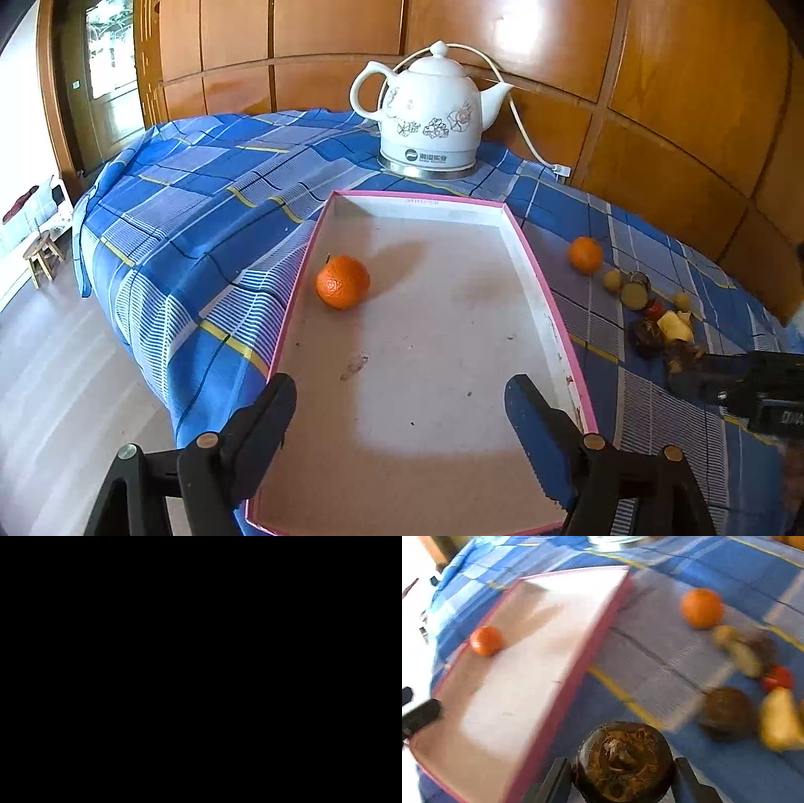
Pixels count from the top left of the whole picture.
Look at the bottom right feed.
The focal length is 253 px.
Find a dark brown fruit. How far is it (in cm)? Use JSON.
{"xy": [623, 774], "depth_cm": 10.6}
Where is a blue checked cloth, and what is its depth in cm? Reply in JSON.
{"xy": [785, 789], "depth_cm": 14.4}
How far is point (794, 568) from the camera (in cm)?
25.6
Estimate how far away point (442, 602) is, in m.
0.550
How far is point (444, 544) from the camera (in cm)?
271.7
